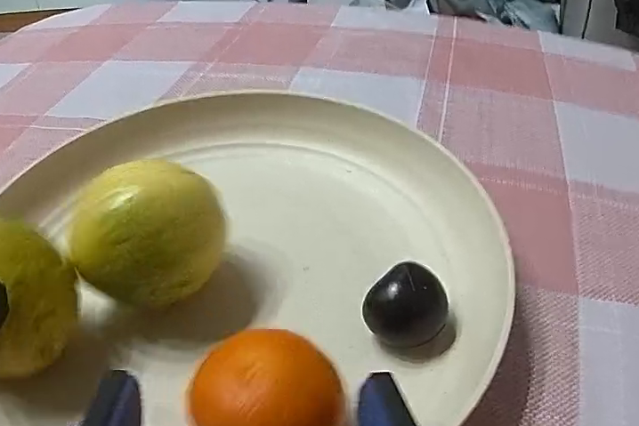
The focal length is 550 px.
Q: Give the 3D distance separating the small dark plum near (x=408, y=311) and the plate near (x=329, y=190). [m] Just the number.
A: 0.08
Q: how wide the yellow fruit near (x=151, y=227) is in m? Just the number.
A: 0.05
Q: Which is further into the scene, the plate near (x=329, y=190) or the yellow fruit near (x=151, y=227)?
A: plate
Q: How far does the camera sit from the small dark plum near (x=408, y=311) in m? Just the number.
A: 0.15
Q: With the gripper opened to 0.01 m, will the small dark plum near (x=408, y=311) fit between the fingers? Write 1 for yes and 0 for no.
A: 0
